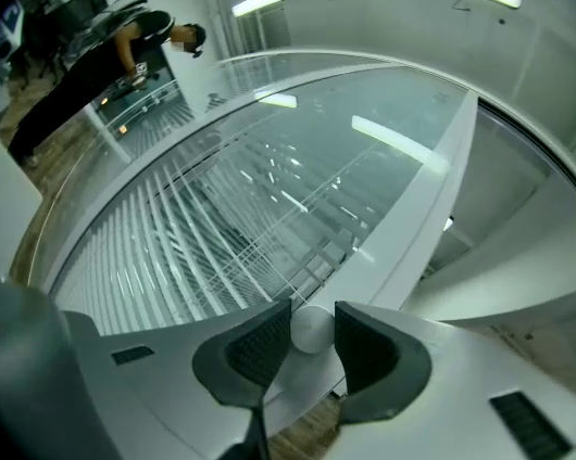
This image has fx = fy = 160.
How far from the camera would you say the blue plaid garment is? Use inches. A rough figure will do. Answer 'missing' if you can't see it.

missing

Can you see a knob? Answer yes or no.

yes

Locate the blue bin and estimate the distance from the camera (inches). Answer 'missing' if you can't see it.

missing

